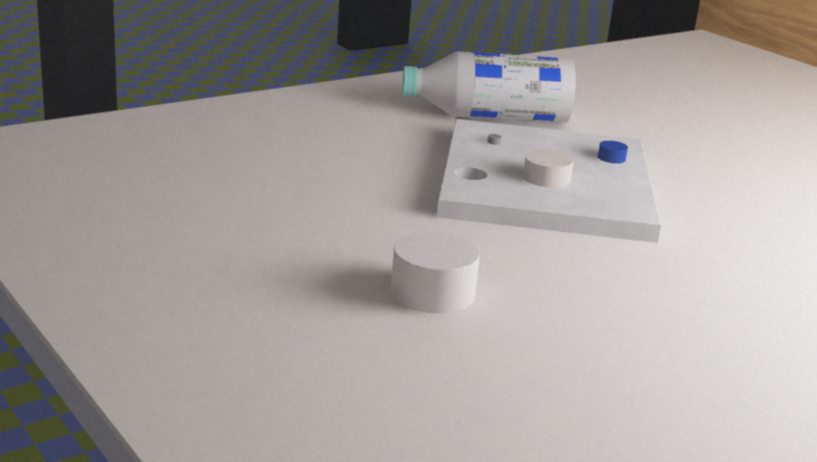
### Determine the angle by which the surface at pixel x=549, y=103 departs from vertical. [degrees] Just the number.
8

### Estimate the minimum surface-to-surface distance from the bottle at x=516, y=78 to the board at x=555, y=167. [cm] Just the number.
3

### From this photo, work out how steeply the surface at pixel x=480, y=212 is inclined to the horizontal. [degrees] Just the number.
90

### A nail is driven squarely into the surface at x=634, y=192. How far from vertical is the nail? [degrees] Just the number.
0

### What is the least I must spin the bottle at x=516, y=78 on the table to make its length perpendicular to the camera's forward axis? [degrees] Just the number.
3

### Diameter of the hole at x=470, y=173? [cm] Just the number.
3

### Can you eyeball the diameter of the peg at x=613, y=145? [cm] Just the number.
3

